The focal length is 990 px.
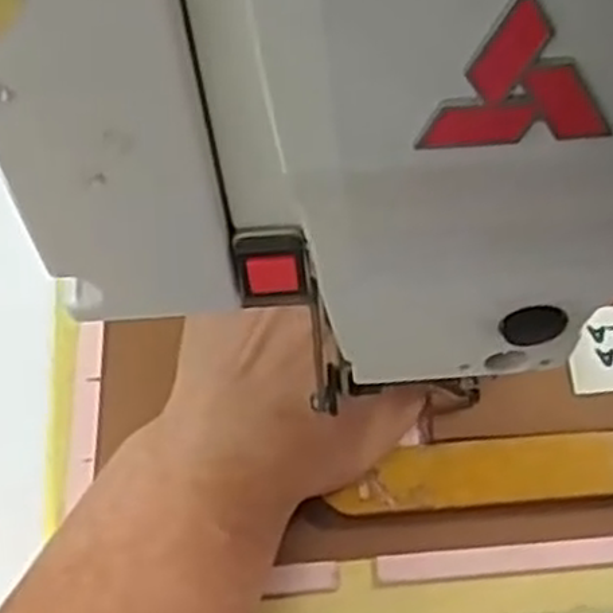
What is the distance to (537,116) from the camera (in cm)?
18.7

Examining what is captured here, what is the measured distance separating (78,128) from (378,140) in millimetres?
58

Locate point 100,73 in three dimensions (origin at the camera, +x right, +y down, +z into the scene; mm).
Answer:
(-37, -43, 188)

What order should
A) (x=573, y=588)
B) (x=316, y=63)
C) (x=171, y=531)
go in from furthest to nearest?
1. (x=573, y=588)
2. (x=171, y=531)
3. (x=316, y=63)

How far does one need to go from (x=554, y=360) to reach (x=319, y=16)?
0.147 metres

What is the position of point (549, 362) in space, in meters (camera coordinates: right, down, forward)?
(0.072, 0.016, 0.285)

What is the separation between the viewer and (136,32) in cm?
17.9

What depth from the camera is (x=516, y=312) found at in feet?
0.853

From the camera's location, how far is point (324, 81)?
183mm

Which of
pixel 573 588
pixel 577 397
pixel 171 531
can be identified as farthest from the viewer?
pixel 577 397

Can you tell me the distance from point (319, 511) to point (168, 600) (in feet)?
0.264

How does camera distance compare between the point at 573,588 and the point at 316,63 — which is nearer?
the point at 316,63

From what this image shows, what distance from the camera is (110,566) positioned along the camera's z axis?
0.288 m

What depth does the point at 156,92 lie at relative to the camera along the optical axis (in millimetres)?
191

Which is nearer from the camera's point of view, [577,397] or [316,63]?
[316,63]

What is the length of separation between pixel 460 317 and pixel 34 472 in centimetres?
18.3

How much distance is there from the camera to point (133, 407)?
377mm

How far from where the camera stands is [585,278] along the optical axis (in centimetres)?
24.7

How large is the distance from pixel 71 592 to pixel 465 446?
14.5cm

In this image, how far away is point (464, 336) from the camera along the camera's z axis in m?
0.272

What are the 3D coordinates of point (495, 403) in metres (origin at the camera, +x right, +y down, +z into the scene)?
(0.070, 0.036, 0.359)

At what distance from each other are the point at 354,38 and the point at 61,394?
245 mm
